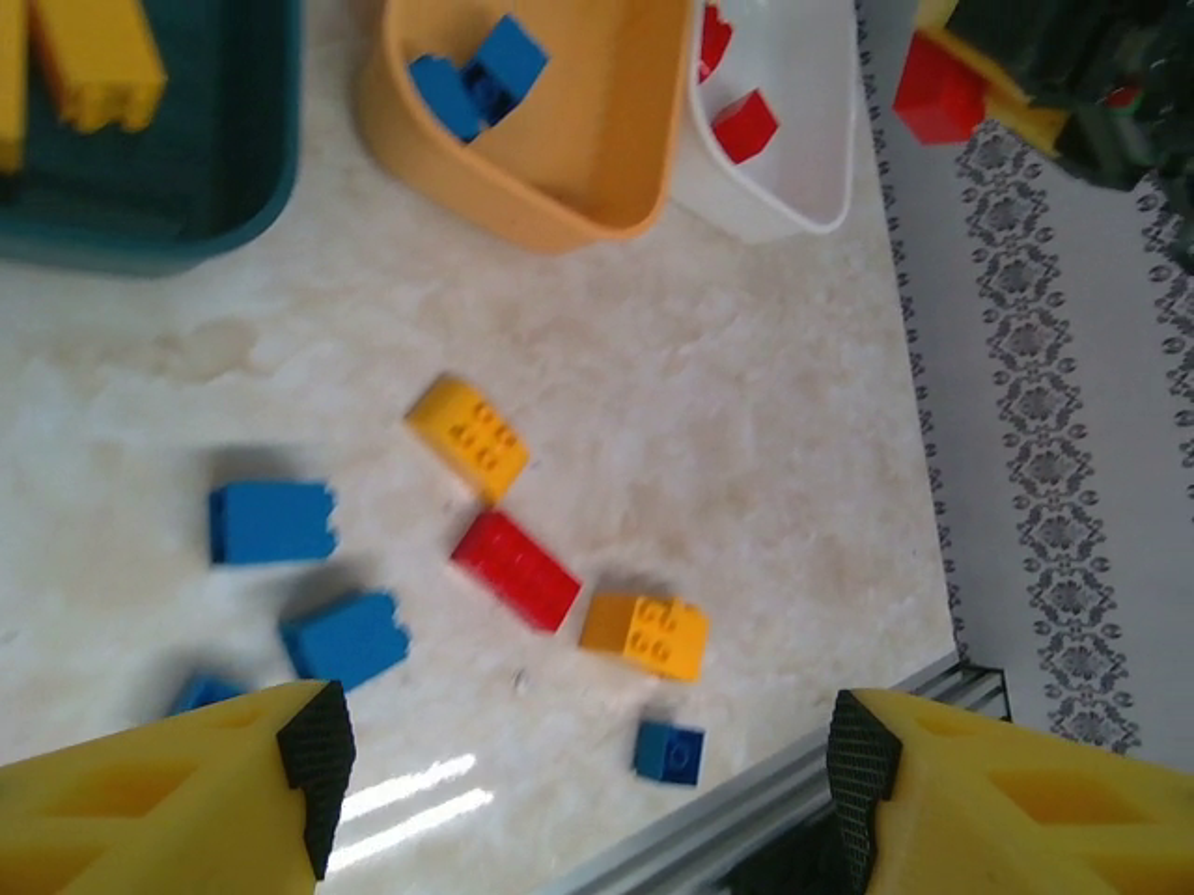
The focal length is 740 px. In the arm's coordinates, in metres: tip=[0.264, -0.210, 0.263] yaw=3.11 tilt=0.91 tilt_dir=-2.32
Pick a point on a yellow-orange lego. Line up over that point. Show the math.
Yellow-orange lego: at (454, 418)
Where the gripper would land: (174, 632)
Offset right in the picture ≈ 0.107 m
Offset up in the picture ≈ 0.097 m
Picture right, in the arm's axes = (cos(yaw), sin(yaw)) = (cos(3.11), sin(3.11)) = (-1.000, 0.032)
Picture up, in the arm's axes = (-sin(yaw), cos(yaw)) = (-0.032, -1.000)
Move = offset right × picture right + offset up × picture up = 0.107 × (-1.000, 0.032) + 0.097 × (-0.032, -1.000) = (-0.110, -0.094) m
New position = tip + move = (0.264, -0.210) + (-0.110, -0.094) = (0.154, -0.304) m
Length of the move = √((-0.110)² + (-0.094)²) = 0.145 m
Lined up before moving (within 0.02 m)? 0.145 ≥ 0.02, so no
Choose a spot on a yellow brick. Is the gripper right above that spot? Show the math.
Yellow brick: at (97, 47)
Where the gripper would land: (174, 632)
Offset right in the picture ≈ -0.052 m
Offset up in the picture ≈ 0.206 m
Picture right, in the arm's axes = (cos(yaw), sin(yaw)) = (cos(3.11), sin(3.11)) = (-1.000, 0.032)
Picture up, in the arm's axes = (-sin(yaw), cos(yaw)) = (-0.032, -1.000)
Move = offset right × picture right + offset up × picture up = -0.052 × (-1.000, 0.032) + 0.206 × (-0.032, -1.000) = (0.045, -0.208) m
New position = tip + move = (0.264, -0.210) + (0.045, -0.208) = (0.309, -0.418) m
Length of the move = √(0.045² + (-0.208)²) = 0.213 m
Lined up (within 0.02 m)? 0.213 ≥ 0.02, so no
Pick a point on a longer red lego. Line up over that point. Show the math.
Longer red lego: at (495, 550)
Where the gripper would land: (174, 632)
Offset right in the picture ≈ 0.133 m
Offset up in the picture ≈ 0.035 m
Picture right, in the arm's axes = (cos(yaw), sin(yaw)) = (cos(3.11), sin(3.11)) = (-1.000, 0.032)
Picture up, in the arm's axes = (-sin(yaw), cos(yaw)) = (-0.032, -1.000)
Move = offset right × picture right + offset up × picture up = 0.133 × (-1.000, 0.032) + 0.035 × (-0.032, -1.000) = (-0.134, -0.031) m
New position = tip + move = (0.264, -0.210) + (-0.134, -0.031) = (0.130, -0.241) m
Length of the move = √((-0.134)² + (-0.031)²) = 0.138 m
Lined up before moving (within 0.02 m)? 0.138 ≥ 0.02, so no
